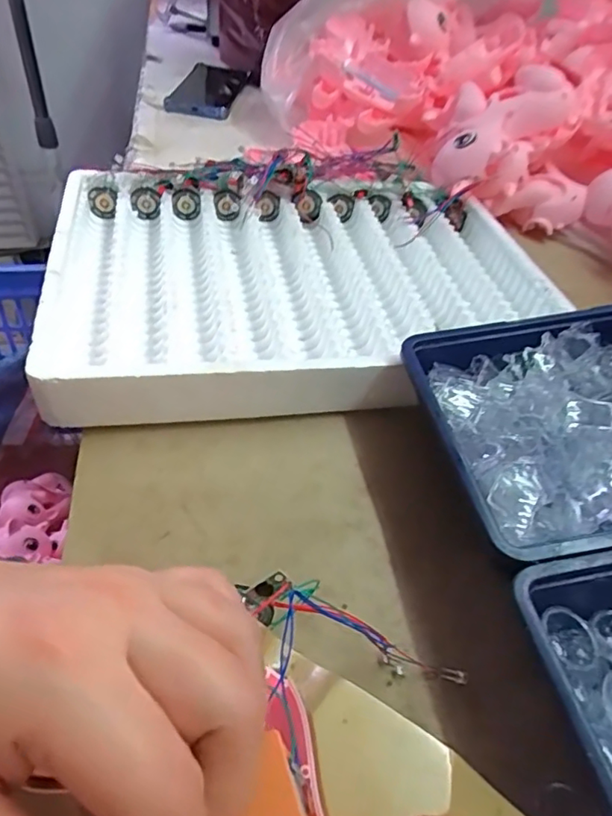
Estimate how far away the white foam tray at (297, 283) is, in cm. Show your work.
Edges: (39, 297), (566, 301)
True span ~ 38.1 cm
Span in pixels = sqrt((566 - 39)**2 + (301 - 297)**2) = 527 px
Focal length ~ 550 px
Depth = focal length * true span / span in pixels = 550 * 38.1 / 527 = 39.8 cm
